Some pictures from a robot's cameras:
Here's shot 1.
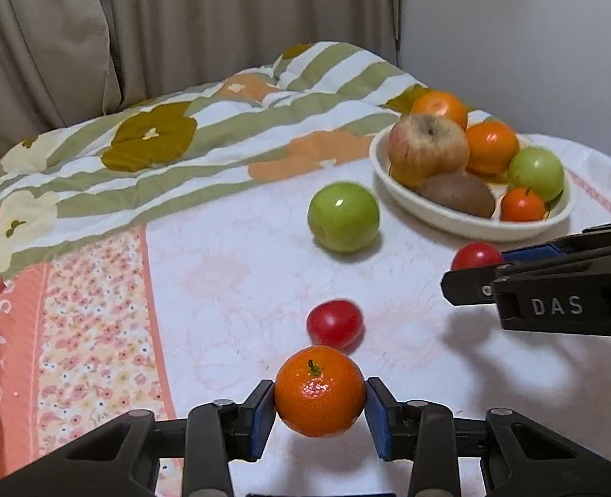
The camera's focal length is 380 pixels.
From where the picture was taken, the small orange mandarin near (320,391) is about 0.126 meters away.
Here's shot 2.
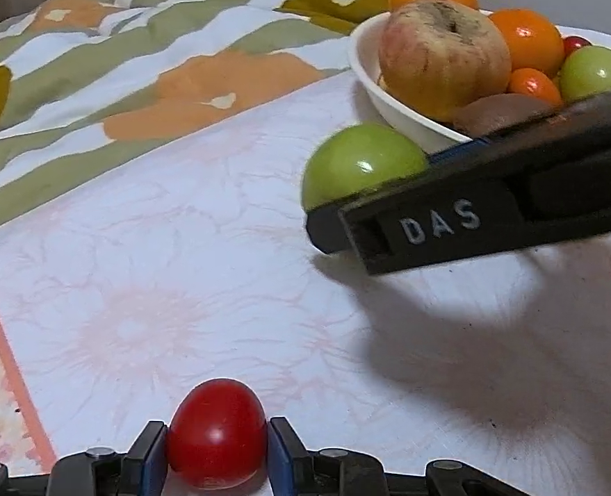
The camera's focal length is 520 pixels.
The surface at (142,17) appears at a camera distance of 0.765 meters.
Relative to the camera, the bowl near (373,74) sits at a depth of 0.283 meters.
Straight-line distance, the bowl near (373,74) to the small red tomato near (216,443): 0.225 meters.
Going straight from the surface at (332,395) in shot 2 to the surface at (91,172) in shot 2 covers 0.451 meters.
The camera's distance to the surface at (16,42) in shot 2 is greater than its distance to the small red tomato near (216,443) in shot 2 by 0.560 meters.
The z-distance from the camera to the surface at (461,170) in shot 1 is 0.308 meters.
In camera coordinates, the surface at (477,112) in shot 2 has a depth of 0.233 meters.
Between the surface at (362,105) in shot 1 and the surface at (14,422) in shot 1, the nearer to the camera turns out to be the surface at (14,422) in shot 1.
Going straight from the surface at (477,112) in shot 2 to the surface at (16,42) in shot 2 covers 0.748 meters.
